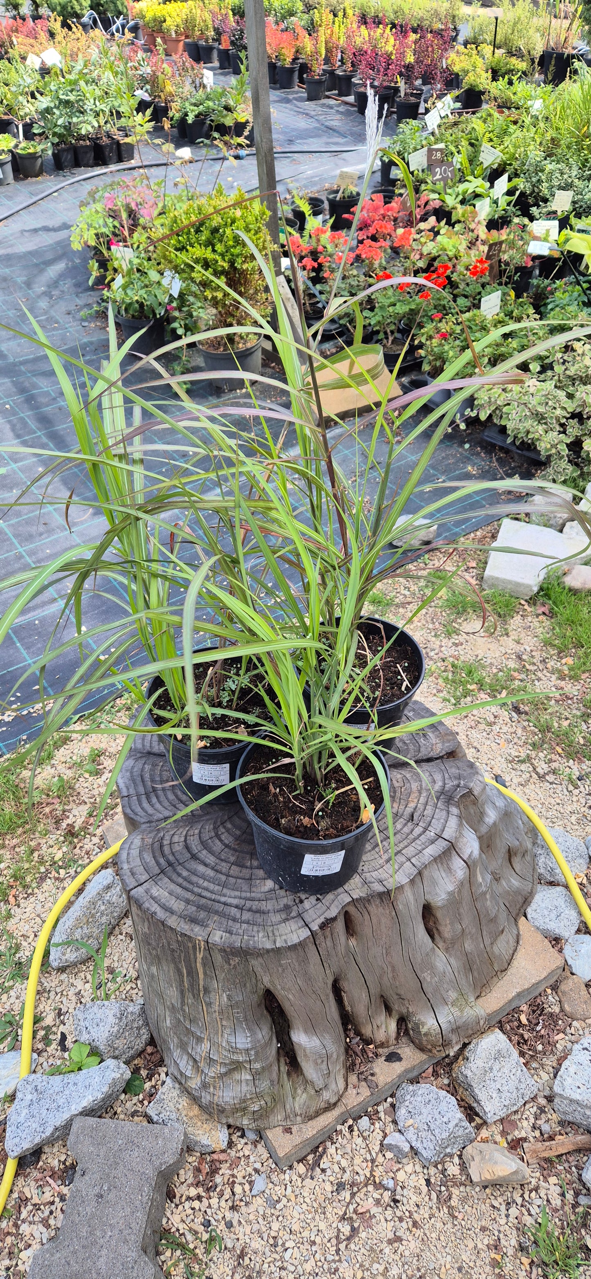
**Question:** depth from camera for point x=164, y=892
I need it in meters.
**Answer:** 1.200 m

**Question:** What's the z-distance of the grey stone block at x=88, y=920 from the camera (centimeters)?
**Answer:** 151.4 cm

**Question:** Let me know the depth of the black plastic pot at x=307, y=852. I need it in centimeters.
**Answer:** 109.4 cm

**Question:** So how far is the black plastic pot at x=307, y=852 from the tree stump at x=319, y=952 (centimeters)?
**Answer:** 17.6 cm

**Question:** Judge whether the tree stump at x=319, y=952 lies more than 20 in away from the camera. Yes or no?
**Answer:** yes

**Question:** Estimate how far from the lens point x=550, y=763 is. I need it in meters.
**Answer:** 1.809 m

